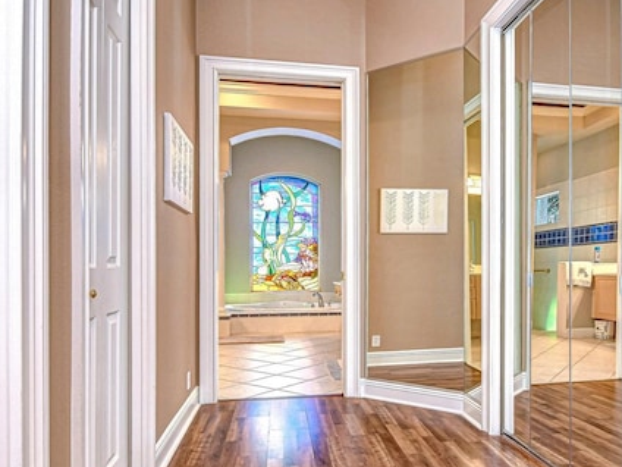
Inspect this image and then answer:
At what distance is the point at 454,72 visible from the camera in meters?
3.18

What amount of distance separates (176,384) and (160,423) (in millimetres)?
409

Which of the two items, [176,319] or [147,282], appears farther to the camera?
[176,319]

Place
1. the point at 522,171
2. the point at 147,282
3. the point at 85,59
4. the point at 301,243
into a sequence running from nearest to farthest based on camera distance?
the point at 85,59
the point at 147,282
the point at 522,171
the point at 301,243

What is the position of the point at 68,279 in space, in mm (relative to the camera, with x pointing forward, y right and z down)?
(1310, -642, 126)

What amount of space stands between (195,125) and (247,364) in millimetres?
2376

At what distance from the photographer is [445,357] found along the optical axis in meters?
3.13

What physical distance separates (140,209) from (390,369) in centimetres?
213

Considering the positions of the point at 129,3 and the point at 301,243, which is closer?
the point at 129,3

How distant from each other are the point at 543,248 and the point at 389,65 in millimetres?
1845

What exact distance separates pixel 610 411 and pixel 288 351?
3806 millimetres

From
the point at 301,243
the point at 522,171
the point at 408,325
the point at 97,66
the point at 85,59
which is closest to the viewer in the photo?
the point at 85,59

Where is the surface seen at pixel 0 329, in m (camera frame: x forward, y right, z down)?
(1.12, -0.70, 0.22)

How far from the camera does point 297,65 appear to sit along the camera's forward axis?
3557 mm

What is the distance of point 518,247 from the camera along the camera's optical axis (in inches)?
100

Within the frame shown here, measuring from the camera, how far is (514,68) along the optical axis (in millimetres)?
2640

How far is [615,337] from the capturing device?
6.04 ft

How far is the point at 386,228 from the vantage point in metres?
3.46

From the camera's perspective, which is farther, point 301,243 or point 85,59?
point 301,243

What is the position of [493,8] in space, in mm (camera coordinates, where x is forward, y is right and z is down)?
(2670, 1056, -1292)

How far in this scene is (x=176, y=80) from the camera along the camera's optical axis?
9.16ft

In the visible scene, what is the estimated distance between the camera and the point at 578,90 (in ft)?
6.95

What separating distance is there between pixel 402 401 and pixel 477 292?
3.23 feet
